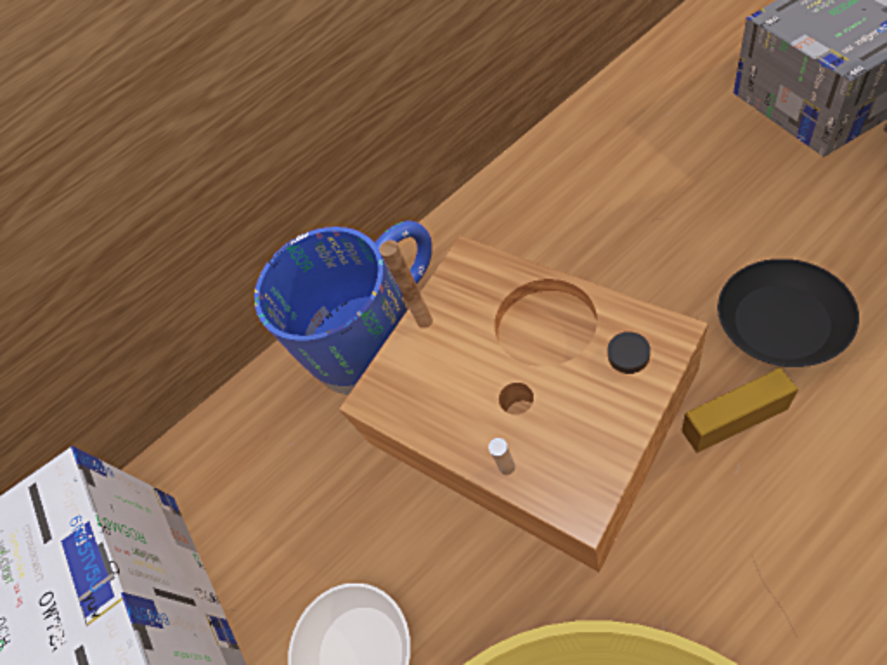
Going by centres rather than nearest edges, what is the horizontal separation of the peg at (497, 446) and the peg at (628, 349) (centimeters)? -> 8.3 cm
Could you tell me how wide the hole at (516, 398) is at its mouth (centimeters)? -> 1.8 cm
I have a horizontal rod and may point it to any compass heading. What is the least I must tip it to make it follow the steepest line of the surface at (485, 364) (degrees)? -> 0 deg
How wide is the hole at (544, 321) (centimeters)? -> 5.5 cm
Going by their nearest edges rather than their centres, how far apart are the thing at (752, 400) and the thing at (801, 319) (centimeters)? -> 0.7 cm
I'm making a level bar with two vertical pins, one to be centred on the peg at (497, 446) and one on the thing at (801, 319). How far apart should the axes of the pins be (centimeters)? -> 17.8 cm
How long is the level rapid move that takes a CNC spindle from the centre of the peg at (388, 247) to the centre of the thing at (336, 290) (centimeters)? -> 6.0 cm
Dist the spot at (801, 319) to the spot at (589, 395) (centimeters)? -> 14.2 cm
